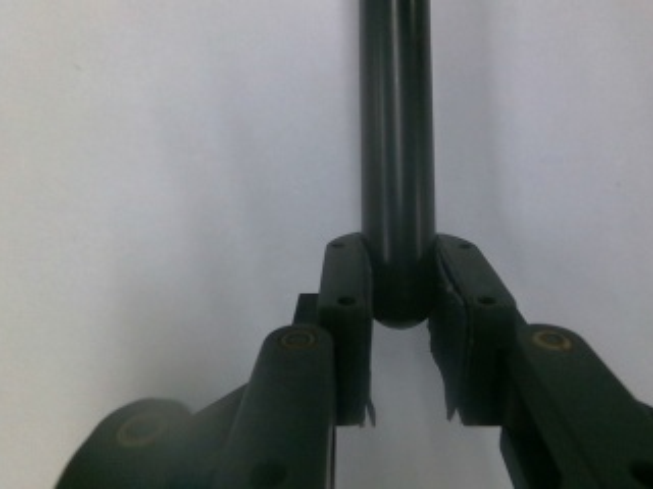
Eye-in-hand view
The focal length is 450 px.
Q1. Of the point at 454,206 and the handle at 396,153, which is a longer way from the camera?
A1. the point at 454,206

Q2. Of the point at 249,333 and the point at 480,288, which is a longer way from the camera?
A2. the point at 249,333

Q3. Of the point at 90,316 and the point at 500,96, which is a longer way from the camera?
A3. the point at 90,316

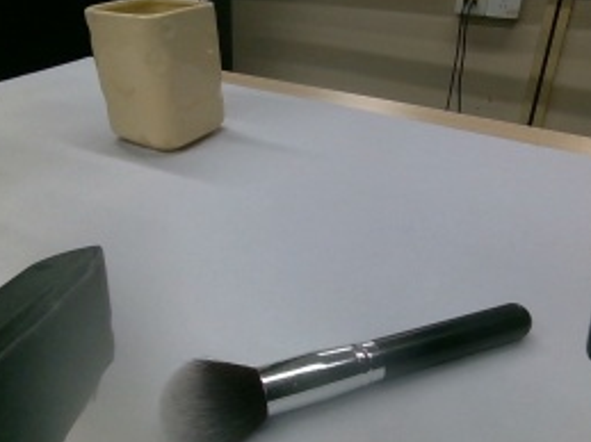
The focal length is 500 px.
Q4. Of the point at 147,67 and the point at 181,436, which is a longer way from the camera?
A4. the point at 147,67

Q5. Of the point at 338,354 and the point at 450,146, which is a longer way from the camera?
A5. the point at 450,146

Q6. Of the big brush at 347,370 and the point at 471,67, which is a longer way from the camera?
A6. the point at 471,67

